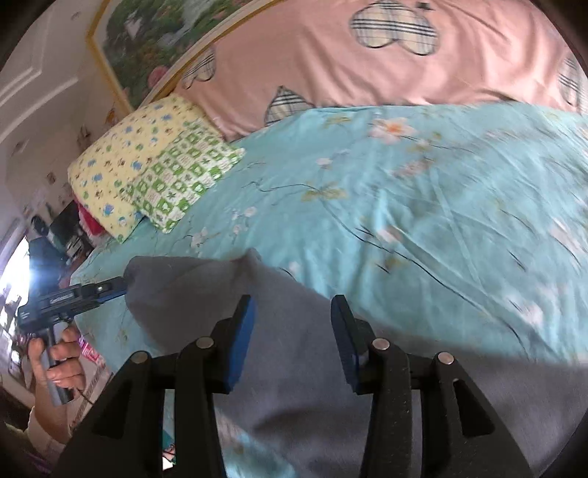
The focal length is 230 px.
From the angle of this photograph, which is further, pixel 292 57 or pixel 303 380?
pixel 292 57

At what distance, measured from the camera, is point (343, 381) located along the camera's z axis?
0.485ft

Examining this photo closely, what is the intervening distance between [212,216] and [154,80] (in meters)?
1.12

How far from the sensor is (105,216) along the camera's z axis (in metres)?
0.52

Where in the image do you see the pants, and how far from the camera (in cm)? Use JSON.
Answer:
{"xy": [294, 367], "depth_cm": 17.3}

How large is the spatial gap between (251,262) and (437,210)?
0.776 feet

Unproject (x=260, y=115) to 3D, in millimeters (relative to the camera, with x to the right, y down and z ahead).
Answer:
(-98, -397, 623)

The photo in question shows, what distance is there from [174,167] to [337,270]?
1.900 feet

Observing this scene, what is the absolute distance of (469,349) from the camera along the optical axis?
112mm

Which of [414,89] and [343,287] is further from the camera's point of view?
[414,89]

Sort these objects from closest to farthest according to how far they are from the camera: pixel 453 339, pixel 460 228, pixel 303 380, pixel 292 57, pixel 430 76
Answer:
1. pixel 453 339
2. pixel 303 380
3. pixel 460 228
4. pixel 430 76
5. pixel 292 57

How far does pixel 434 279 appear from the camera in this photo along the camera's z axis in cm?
17.3

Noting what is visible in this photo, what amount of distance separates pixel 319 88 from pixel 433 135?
12.61 inches

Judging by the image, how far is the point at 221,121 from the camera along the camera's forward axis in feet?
2.23

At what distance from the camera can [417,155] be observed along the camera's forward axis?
12.61 inches

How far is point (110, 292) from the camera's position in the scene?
0.701 feet

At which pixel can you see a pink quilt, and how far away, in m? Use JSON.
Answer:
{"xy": [367, 66], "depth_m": 0.401}

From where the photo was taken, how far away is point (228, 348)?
0.08m

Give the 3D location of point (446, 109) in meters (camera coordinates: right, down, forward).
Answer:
(0.354, -0.309, 0.362)
